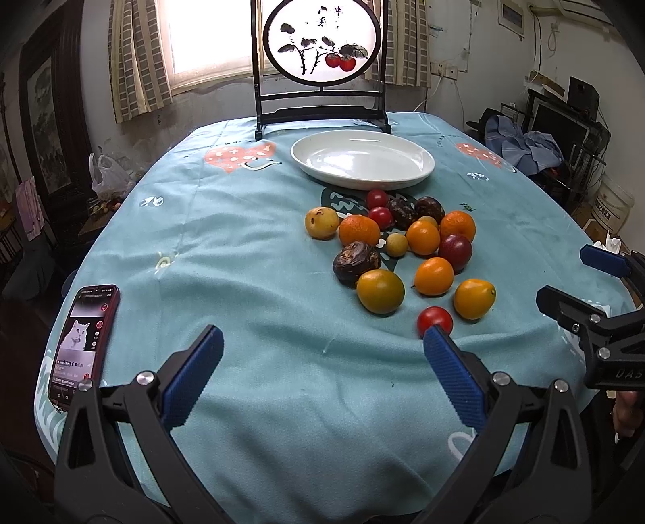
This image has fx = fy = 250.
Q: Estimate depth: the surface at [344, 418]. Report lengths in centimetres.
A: 13.4 centimetres
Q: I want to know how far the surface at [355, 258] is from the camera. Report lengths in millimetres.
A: 220 millimetres
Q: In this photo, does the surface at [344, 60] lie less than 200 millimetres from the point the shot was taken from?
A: no
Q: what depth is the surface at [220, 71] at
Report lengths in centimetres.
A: 92.0 centimetres
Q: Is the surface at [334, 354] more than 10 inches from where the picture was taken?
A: no
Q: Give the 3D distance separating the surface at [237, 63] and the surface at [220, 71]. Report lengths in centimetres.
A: 9.5 centimetres
